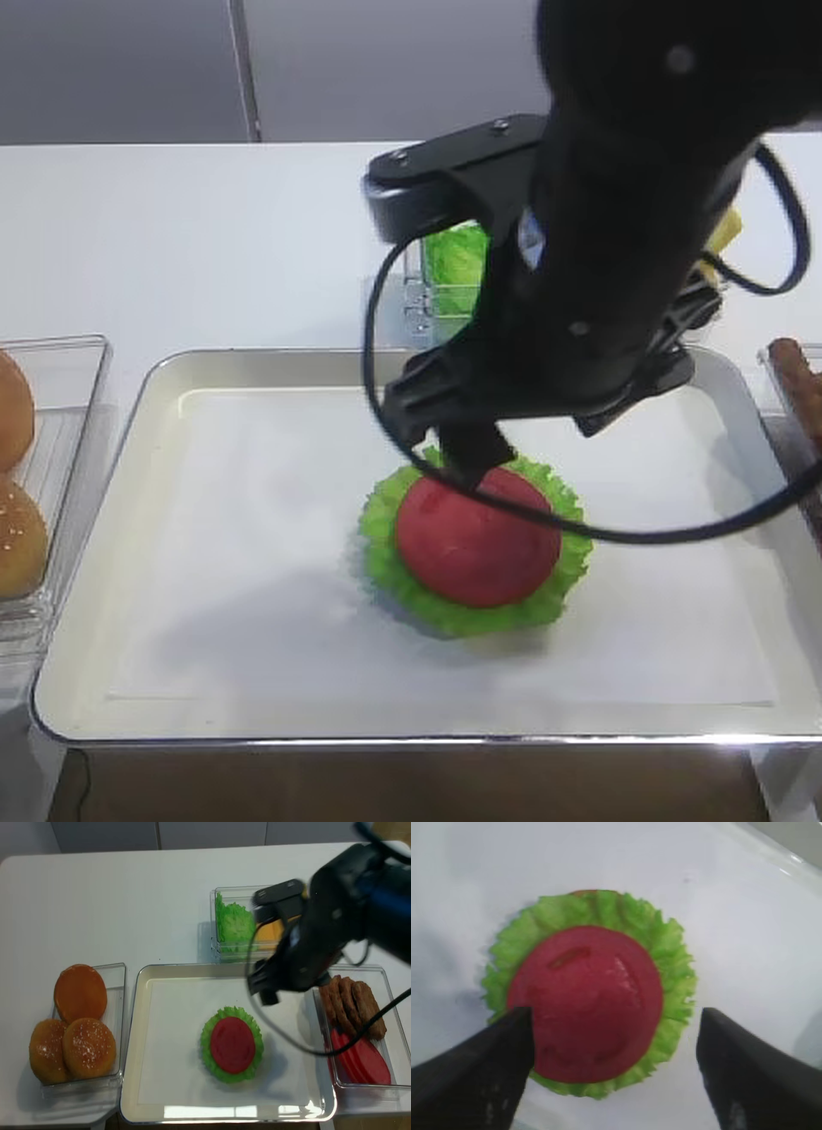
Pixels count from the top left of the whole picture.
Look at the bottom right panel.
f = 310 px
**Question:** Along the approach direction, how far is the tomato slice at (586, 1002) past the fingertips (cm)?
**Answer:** 2.7 cm along the approach axis.

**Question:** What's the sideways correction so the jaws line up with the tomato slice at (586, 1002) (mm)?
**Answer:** Estimate: 15 mm to the left.

